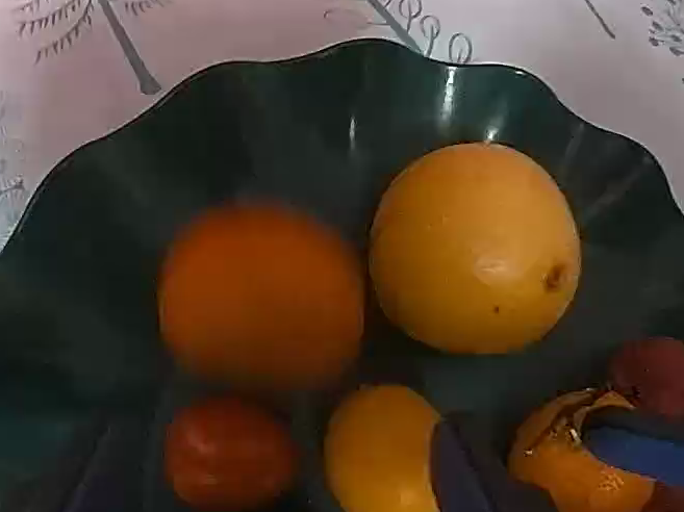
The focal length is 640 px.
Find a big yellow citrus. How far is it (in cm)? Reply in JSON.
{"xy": [475, 248], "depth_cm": 13.5}
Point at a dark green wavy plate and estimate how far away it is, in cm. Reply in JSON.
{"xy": [638, 226], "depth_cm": 17.6}
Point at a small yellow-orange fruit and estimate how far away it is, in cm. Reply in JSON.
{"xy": [384, 459], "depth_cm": 13.3}
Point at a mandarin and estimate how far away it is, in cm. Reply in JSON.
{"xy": [561, 464], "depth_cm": 13.6}
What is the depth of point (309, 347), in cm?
13.8
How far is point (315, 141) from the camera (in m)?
0.175
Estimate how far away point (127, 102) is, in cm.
19.2
